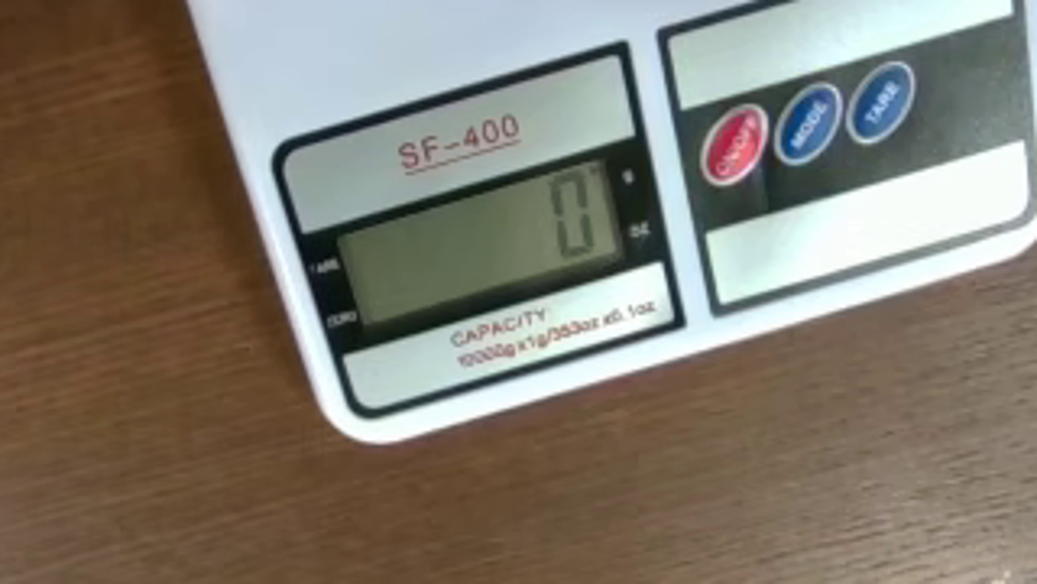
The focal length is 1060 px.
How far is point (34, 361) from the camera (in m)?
0.218
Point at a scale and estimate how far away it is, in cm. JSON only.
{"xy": [630, 43], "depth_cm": 19.1}
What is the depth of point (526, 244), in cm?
20.1
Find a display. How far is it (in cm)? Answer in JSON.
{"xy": [529, 228], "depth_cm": 20.0}
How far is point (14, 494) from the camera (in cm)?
22.3
